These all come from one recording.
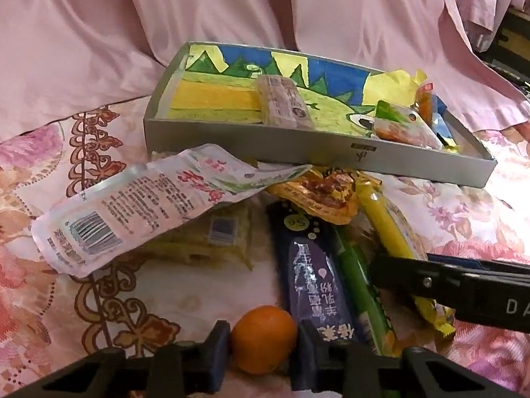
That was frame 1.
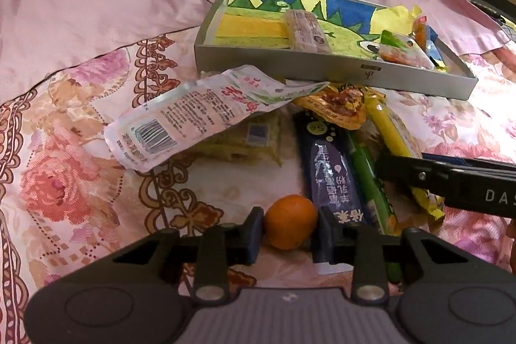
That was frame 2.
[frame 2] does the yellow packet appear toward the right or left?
Right
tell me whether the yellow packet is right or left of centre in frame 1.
Right
